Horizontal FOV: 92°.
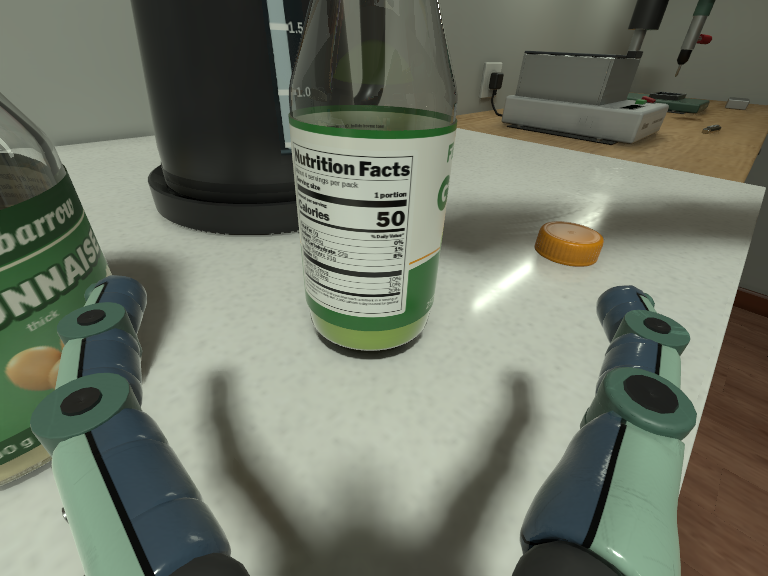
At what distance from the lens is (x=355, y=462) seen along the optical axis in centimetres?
12.1

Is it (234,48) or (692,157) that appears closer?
(234,48)

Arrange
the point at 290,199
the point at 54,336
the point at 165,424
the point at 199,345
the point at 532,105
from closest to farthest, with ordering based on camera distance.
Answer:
the point at 54,336 → the point at 165,424 → the point at 199,345 → the point at 290,199 → the point at 532,105

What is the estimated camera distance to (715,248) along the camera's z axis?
26.9cm

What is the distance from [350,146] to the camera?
0.106 meters

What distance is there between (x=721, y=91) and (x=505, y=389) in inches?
87.69

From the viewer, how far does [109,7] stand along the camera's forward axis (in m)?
0.422

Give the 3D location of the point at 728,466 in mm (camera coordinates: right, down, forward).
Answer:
(1041, 540, 1115)

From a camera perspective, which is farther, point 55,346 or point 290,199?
point 290,199

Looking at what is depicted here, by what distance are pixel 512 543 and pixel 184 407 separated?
0.118 meters

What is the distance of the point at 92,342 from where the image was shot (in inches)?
2.46

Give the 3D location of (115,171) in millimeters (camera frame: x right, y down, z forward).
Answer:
(-266, -115, 365)

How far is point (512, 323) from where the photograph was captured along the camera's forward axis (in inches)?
7.31

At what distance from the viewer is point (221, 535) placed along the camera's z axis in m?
0.042

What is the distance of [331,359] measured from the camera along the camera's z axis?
160 mm

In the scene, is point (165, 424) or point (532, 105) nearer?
point (165, 424)

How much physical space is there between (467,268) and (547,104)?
72.5cm

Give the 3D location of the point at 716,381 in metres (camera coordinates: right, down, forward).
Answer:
(1.269, 0.357, 1.409)

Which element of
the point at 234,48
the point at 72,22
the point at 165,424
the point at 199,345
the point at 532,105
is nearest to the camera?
the point at 165,424

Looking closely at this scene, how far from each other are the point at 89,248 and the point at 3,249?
28mm

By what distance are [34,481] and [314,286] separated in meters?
0.103

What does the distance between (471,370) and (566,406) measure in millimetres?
38

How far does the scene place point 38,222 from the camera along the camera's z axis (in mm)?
97
